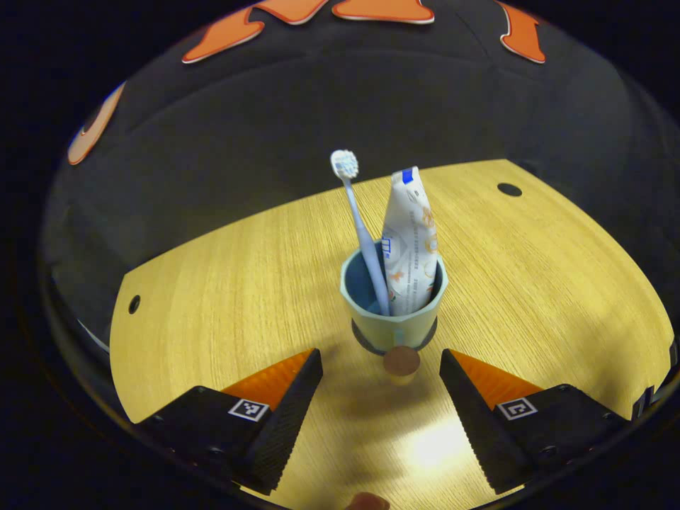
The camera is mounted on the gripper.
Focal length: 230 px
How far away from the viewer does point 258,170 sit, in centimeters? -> 36.7cm
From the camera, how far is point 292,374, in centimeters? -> 11.1cm
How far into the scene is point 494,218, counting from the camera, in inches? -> 12.0in
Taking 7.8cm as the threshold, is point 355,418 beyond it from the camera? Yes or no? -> Yes
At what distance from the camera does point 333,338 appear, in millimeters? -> 239mm
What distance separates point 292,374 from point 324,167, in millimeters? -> 382mm
